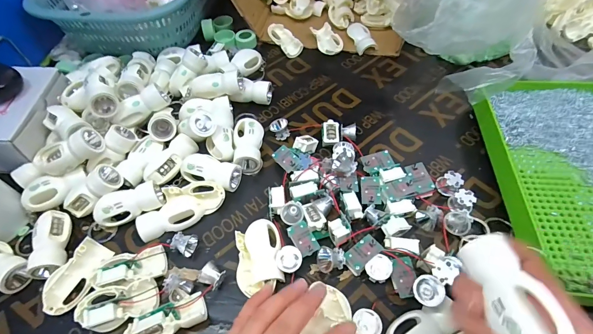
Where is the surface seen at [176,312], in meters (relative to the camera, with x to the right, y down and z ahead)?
(-0.103, 0.125, 0.274)

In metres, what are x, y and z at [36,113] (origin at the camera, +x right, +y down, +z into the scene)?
(-0.295, -0.061, 0.354)

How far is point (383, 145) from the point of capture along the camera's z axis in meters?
0.386

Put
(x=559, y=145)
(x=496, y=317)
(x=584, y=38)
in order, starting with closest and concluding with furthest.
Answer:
(x=496, y=317)
(x=559, y=145)
(x=584, y=38)

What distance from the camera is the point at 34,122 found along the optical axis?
0.350 meters

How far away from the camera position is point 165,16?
42.6cm

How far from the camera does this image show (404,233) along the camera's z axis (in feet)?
1.048

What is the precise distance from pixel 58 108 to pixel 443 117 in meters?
0.461

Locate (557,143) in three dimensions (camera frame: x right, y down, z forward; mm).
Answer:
(282, -26, 354)

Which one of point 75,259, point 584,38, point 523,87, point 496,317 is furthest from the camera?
point 584,38

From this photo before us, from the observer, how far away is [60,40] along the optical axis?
1.665 feet

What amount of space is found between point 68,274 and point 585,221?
485 millimetres

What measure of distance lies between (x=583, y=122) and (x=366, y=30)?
29.3 centimetres

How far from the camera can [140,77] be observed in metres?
0.398

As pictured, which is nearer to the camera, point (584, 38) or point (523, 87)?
point (523, 87)

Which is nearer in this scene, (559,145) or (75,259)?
(75,259)

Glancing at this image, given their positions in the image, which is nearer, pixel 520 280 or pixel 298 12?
pixel 520 280

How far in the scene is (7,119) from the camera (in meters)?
0.347

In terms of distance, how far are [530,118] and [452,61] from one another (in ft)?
0.471

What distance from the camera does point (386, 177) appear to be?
0.339 m

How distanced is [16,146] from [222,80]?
23.3 cm

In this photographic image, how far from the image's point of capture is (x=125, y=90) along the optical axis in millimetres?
376

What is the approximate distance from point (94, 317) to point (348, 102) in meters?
0.357
